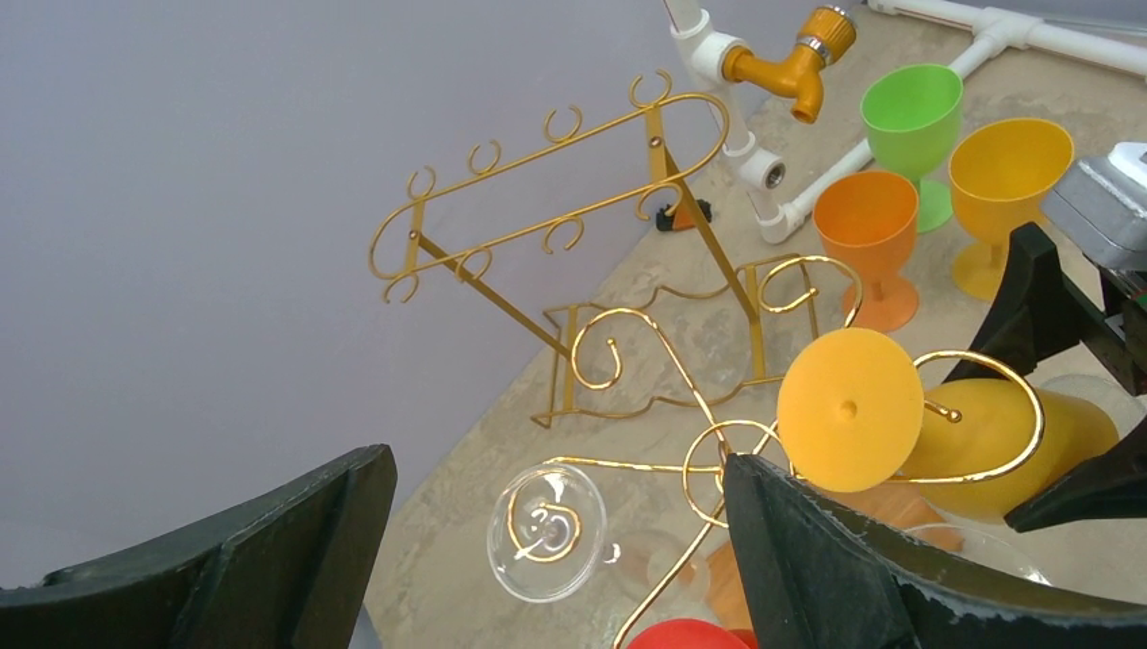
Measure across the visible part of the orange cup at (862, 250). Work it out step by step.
True span ~ 7.0 cm
Opposite edges: (825, 250), (910, 251)
Apparent span = sqrt((910 - 825)**2 + (251 - 250)**2) = 85 px
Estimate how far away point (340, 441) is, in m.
0.706
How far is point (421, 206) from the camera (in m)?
0.530
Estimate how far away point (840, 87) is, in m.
0.787
